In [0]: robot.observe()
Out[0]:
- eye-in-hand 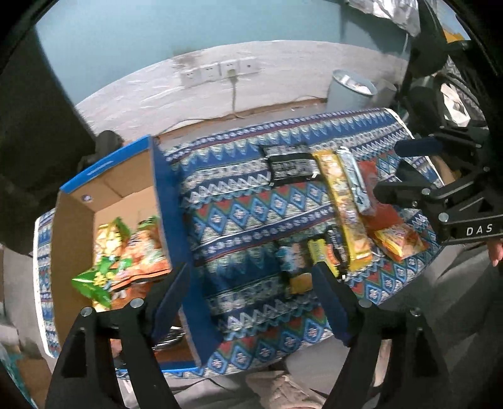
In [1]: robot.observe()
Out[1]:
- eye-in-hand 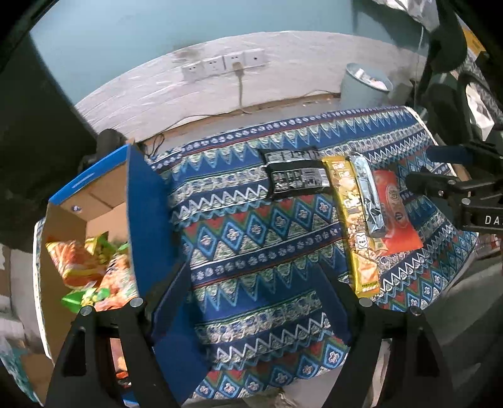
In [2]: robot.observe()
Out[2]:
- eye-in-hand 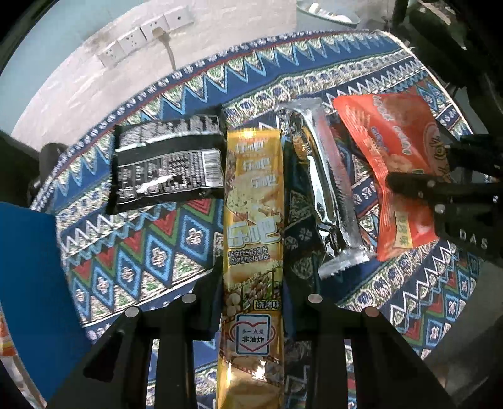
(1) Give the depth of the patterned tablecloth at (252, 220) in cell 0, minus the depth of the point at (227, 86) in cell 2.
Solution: 134mm
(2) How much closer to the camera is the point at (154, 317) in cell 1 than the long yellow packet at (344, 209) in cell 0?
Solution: 220mm
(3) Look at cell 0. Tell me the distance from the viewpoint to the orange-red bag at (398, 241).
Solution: 235mm
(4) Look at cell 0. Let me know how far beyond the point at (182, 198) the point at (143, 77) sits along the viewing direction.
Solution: 235mm
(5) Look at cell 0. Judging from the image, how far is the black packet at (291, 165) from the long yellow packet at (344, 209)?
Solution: 117mm
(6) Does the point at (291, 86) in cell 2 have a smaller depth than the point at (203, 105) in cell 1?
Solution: yes
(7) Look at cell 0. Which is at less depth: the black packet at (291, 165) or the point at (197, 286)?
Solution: the point at (197, 286)
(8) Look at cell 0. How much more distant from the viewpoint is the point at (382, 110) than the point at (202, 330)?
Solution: 238mm
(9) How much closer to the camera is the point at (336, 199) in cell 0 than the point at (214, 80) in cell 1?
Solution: 371mm
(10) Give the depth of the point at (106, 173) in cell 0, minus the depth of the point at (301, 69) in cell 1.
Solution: -431mm
